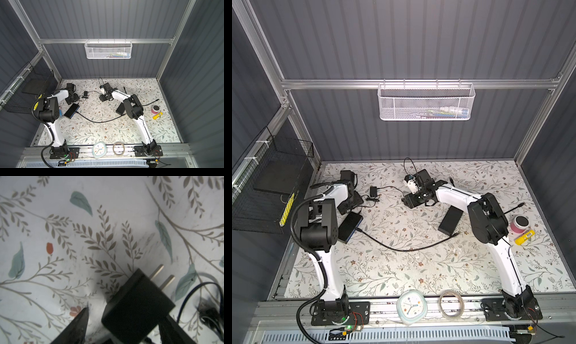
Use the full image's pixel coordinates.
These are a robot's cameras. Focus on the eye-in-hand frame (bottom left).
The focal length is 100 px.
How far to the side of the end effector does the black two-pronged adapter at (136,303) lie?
right 11 millimeters

